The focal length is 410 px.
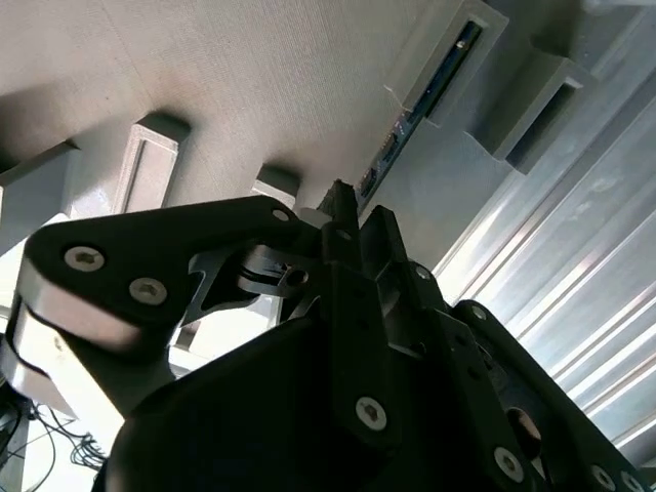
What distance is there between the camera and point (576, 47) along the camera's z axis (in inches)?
5.54

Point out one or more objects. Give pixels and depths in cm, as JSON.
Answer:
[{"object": "ram", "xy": [442, 77], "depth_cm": 12.1}]

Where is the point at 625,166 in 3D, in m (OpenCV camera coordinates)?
(0.123, -0.031, 0.166)

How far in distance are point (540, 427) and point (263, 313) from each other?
0.476 feet

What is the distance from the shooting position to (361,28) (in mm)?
137

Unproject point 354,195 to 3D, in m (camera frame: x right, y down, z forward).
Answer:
(0.010, -0.017, 0.149)

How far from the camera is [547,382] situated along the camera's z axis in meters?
0.10

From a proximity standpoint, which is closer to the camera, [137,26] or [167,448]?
[167,448]

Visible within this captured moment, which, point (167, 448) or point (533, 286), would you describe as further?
point (533, 286)

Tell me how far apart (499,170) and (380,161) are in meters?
0.05

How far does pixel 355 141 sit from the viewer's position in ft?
0.52

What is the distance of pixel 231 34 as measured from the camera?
0.454 feet

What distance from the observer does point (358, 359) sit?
0.247 ft

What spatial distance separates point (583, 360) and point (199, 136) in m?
0.23

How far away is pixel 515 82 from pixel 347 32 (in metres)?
0.06

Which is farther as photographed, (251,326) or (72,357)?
(251,326)

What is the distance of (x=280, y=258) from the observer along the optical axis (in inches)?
4.35

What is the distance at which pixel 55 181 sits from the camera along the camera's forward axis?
0.16 meters
